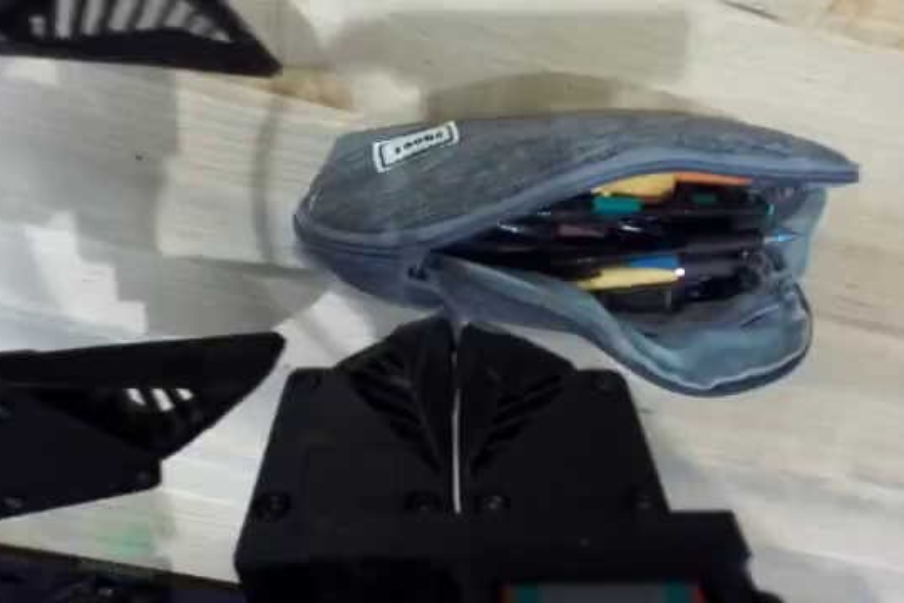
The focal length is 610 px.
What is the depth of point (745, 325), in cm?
27.6
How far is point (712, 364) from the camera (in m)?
0.257
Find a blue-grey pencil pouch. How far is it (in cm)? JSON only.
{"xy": [419, 185], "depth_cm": 23.8}
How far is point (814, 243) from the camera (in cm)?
32.1
